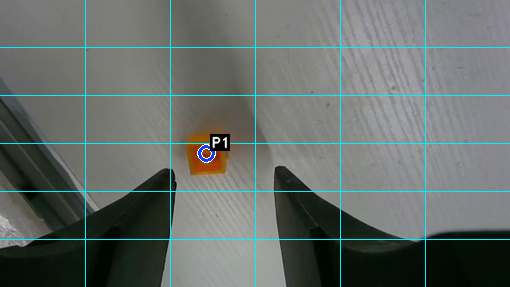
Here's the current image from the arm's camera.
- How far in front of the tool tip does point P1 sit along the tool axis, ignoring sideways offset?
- About 0.006 m
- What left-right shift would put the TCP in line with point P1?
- 0.007 m left
